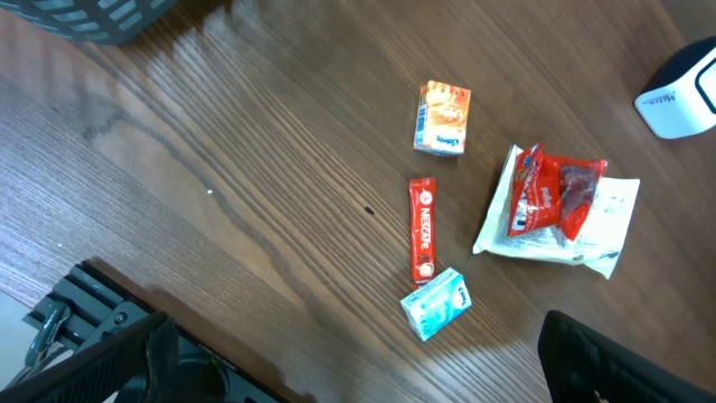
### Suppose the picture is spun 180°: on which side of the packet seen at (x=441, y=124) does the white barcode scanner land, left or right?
left

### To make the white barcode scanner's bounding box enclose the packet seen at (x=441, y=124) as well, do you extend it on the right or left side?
left

